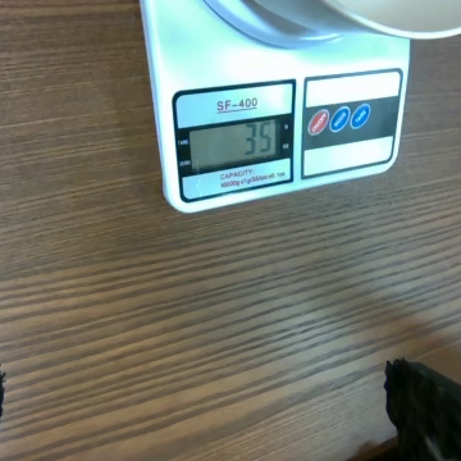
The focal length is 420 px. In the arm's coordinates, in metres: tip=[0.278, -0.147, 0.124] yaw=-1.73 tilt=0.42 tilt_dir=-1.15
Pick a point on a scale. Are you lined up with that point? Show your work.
Scale: pixel (278, 94)
Spot straight below the gripper: (110, 238)
Error right in the image ~ 0.084 m
Error up in the image ~ 0.075 m
Image right, in the arm's axes = (cos(yaw), sin(yaw)) = (cos(-1.73), sin(-1.73)) = (-0.159, -0.987)
Image up, in the arm's axes = (-sin(yaw), cos(yaw)) = (0.987, -0.159)
Move = error right * image right + error up * image up = 0.084 * (-0.159, -0.987) + 0.075 * (0.987, -0.159) = (0.061, -0.095) m
Target = tip + move = (0.278, -0.147) + (0.061, -0.095) = (0.339, -0.242) m
Distance to move = sqrt(0.061**2 + (-0.095)**2) = 0.113 m
Lined up (within 0.02 m)? 0.113 >= 0.02, so no
